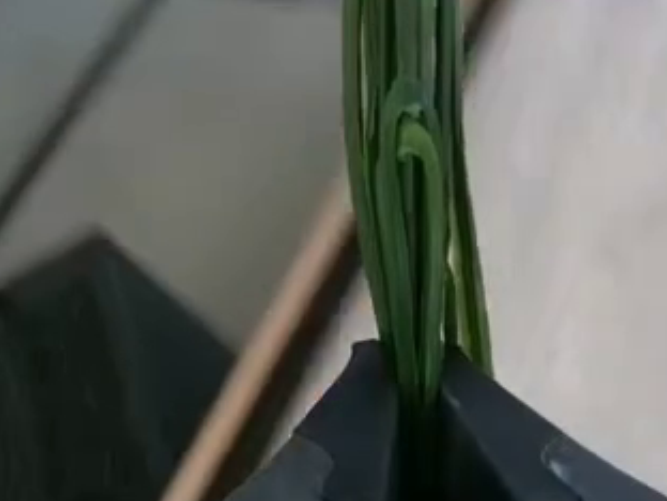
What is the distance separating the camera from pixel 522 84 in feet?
1.574

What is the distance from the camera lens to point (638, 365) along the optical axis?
37.6cm

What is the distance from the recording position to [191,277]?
1566mm

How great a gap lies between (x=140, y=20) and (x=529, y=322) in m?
1.907

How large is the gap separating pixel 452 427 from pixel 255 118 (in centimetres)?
169.3

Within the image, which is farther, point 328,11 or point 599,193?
point 328,11

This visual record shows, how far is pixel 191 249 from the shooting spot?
1.600 meters

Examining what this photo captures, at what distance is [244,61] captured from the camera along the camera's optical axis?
1828 mm

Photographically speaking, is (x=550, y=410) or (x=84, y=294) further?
(x=84, y=294)

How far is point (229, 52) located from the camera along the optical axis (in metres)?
1.863

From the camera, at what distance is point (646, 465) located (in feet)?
1.156

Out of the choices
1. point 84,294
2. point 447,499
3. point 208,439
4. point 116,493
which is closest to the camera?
point 447,499

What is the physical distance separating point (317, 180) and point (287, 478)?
1.528m

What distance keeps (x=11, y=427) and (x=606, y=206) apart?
0.713 meters

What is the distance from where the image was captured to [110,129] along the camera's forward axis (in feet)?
6.114

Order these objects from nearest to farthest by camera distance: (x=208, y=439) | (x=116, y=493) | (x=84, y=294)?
(x=208, y=439), (x=116, y=493), (x=84, y=294)

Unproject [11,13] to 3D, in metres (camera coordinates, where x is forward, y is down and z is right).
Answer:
(2.237, -0.757, -1.032)

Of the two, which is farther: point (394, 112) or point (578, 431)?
point (578, 431)

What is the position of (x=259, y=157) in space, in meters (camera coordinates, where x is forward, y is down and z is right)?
(1.663, -0.221, -0.176)

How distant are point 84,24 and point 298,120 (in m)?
0.872

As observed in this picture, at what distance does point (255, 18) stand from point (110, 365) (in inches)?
51.79

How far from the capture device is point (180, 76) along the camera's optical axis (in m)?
1.874

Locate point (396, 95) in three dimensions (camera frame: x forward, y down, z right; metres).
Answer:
(0.094, -0.021, 0.009)
